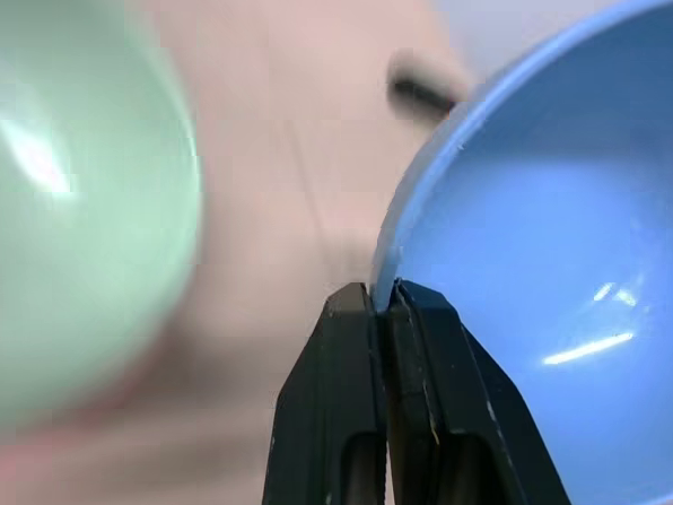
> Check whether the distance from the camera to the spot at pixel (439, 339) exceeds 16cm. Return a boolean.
false
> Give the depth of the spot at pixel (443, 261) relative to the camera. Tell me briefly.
11.7cm.
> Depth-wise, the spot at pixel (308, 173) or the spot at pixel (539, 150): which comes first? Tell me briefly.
the spot at pixel (539, 150)
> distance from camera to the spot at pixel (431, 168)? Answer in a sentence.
That's 7.8cm.
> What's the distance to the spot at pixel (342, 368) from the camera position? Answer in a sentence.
It's roughly 6.6cm from the lens.
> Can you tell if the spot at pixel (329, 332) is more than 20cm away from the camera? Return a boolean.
false
